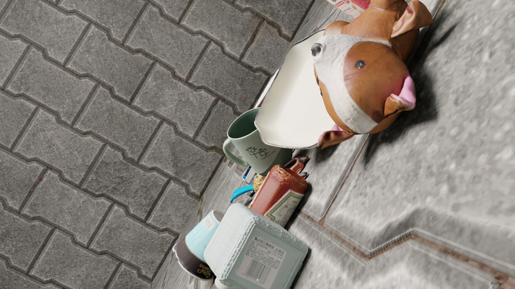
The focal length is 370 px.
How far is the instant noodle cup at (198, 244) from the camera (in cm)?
79.4
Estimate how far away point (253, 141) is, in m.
0.628
